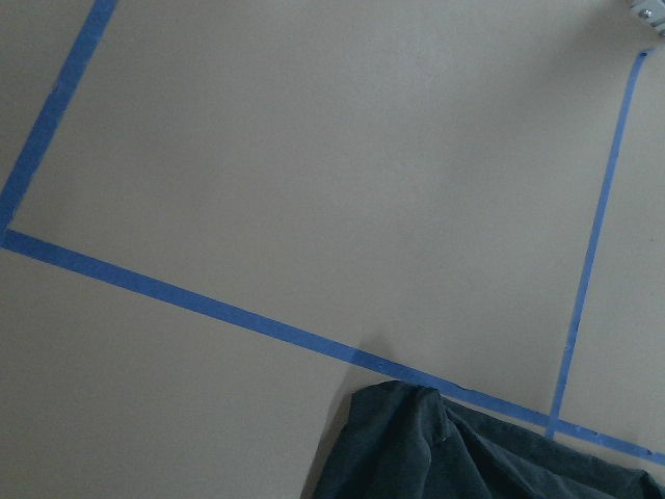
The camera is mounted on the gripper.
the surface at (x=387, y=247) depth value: 33 cm
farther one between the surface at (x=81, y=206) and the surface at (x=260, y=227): the surface at (x=260, y=227)
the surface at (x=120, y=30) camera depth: 26 cm
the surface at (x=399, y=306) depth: 33 cm
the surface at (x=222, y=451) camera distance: 28 cm
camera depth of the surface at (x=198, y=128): 28 cm
